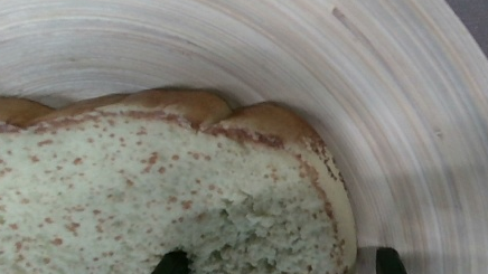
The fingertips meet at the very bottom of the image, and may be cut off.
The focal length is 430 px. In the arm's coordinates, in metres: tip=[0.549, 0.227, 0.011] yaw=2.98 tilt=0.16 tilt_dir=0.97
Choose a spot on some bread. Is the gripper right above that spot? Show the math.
Bread: pixel (73, 198)
Going straight down, the gripper lands at: (282, 265)
Error right in the image ≈ -0.065 m
Error up in the image ≈ 0.036 m
Image right, in the arm's axes = (cos(yaw), sin(yaw)) = (cos(2.98), sin(2.98)) = (-0.987, 0.161)
Image up, in the arm's axes = (-sin(yaw), cos(yaw)) = (-0.161, -0.987)
Move = error right × image right + error up × image up = -0.065 × (-0.987, 0.161) + 0.036 × (-0.161, -0.987) = (0.058, -0.046) m
Goal = tip + move = (0.549, 0.227) + (0.058, -0.046) = (0.607, 0.181) m
Length of the move = √(0.058² + (-0.046)²) = 0.074 m
Lined up (within 0.02 m)? 0.074 ≥ 0.02, so no
